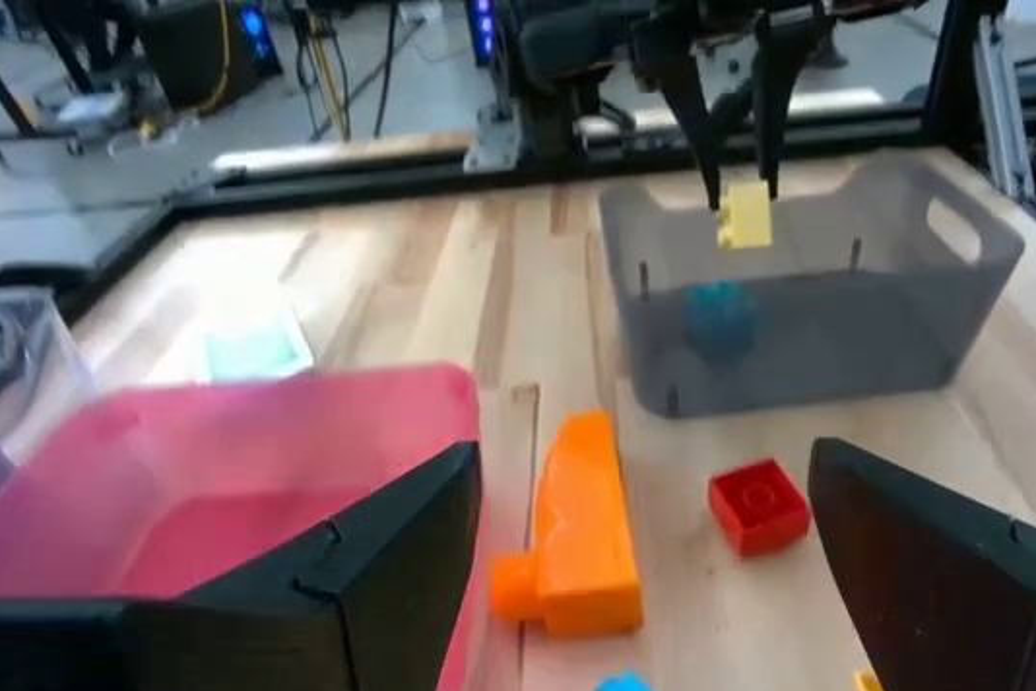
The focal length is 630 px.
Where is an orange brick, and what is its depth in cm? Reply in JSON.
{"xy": [582, 523], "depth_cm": 25.1}
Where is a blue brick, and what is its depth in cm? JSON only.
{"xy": [716, 317], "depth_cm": 28.8}
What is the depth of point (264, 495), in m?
0.32
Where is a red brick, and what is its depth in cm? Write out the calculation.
Location: (761, 503)
Edges: (739, 468), (780, 549)
Size in pixels = √((780 - 739)² + (549 - 468)²) = 91 px
True size ≈ 3.7 cm
Distance = focal length × true size / size in pixels = 630 × 3.7 / 91 = 25.6 cm
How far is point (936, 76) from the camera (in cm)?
54.2
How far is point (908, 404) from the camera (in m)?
0.32
